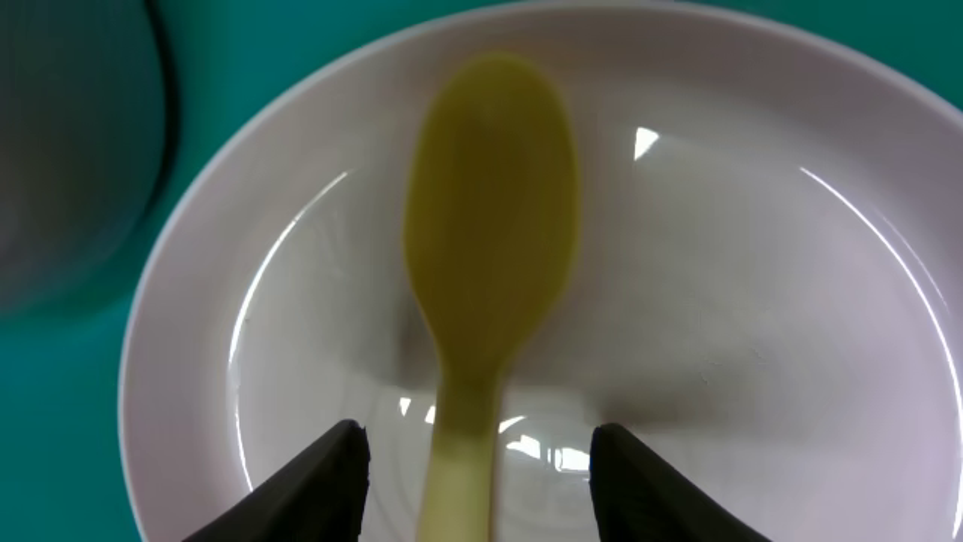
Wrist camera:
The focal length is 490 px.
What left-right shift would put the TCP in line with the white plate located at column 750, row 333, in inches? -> 2 inches right
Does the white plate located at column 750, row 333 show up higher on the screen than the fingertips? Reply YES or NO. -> YES
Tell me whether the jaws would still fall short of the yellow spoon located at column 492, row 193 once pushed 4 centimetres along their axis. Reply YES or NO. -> NO
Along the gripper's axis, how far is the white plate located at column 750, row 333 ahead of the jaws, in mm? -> 11 millimetres
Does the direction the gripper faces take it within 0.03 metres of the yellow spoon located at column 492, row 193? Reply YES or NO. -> NO
